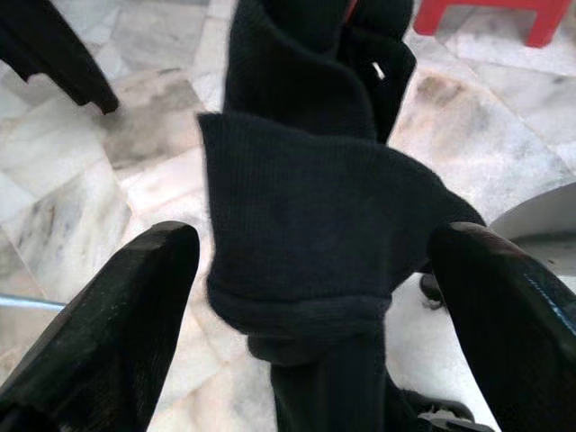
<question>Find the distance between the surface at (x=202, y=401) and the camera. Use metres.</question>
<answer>0.754</answer>
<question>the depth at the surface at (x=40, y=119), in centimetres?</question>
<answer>104.0</answer>
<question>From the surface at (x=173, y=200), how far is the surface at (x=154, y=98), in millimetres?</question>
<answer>320</answer>
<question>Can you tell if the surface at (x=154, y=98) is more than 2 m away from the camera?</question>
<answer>no</answer>
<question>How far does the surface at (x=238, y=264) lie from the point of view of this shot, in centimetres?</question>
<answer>9.9</answer>
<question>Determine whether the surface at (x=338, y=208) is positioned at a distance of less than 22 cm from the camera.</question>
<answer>yes</answer>
